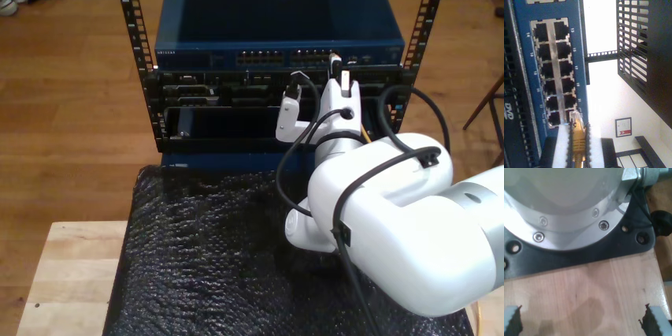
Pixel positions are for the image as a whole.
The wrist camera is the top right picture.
| deeper object, the spot at pixel (531,99) vs the spot at pixel (645,118) | the spot at pixel (645,118) |
| dist the spot at pixel (613,28) to the spot at pixel (670,148) | 3.1m |
| the spot at pixel (613,28) or the spot at pixel (663,128) farther away | the spot at pixel (663,128) |
| the spot at pixel (643,147) camera range | 4.8m |
